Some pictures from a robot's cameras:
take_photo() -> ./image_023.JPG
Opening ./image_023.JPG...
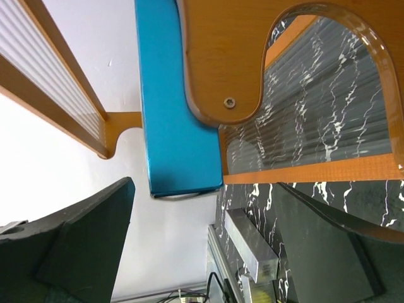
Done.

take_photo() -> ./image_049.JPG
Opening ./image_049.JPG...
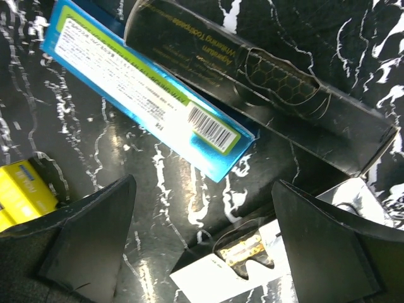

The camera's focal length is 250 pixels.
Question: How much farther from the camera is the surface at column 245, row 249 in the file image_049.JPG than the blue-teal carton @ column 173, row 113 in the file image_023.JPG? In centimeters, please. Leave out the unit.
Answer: 7.1

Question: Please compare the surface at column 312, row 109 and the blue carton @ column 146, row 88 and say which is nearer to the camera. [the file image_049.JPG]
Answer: surface at column 312, row 109

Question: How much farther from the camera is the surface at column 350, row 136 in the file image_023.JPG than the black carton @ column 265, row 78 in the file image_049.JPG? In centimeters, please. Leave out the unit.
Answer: 8.6

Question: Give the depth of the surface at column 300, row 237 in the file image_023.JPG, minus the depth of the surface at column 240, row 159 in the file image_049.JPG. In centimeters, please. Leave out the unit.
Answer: -12.1

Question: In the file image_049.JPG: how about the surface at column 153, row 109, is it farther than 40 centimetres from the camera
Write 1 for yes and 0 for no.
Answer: 0

